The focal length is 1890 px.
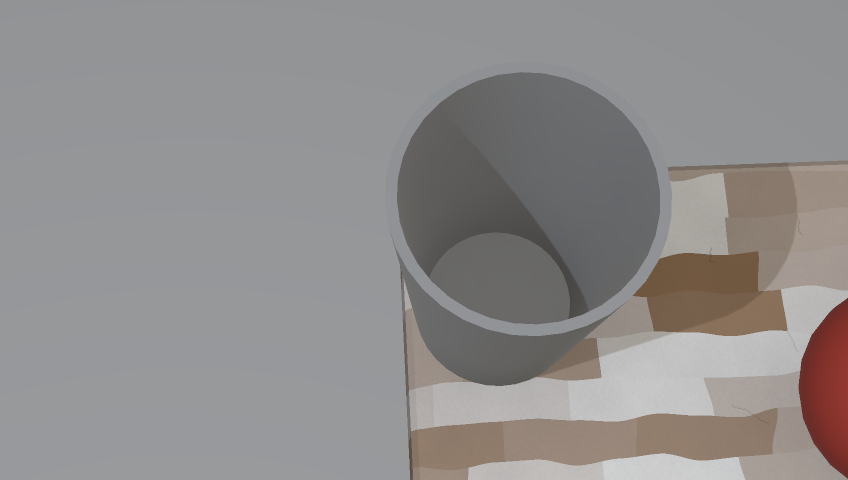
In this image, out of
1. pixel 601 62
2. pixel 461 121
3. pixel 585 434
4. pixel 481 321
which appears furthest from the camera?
pixel 601 62

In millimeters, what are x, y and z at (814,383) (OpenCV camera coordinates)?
(112, 41, 542)

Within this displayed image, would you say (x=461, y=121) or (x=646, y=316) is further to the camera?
(x=646, y=316)

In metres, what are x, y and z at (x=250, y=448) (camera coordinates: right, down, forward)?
(-0.137, 0.164, 1.486)

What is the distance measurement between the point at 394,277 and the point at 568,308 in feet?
3.112

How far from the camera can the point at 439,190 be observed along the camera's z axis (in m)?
0.535

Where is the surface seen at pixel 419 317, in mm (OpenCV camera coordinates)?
(-1, 22, 533)

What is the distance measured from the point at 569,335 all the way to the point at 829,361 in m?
0.099

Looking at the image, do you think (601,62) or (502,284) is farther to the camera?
(601,62)

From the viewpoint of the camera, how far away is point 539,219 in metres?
0.571

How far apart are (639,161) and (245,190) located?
1.074 metres

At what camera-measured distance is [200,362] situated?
150.3 cm

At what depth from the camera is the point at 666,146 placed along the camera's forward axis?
61.73 inches

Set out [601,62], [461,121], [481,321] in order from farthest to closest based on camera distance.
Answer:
[601,62], [461,121], [481,321]

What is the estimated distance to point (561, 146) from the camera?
20.53 inches

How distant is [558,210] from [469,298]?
0.045m

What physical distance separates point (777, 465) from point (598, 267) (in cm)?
8.9

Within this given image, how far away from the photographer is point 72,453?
4.855ft

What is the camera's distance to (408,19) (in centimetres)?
159.1

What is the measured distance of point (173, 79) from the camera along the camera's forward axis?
1569mm

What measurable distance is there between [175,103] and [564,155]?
1.070 meters

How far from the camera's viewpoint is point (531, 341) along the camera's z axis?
0.477m

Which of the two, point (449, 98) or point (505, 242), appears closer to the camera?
point (449, 98)
